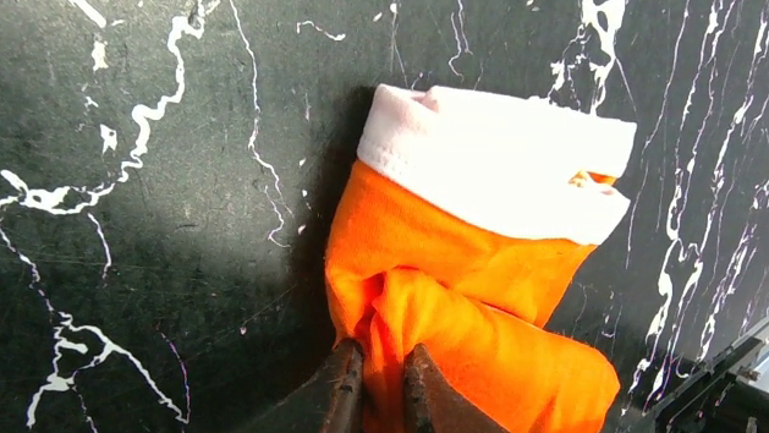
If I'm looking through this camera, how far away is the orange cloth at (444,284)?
around 5.7 in
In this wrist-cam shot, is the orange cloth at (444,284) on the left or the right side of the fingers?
right
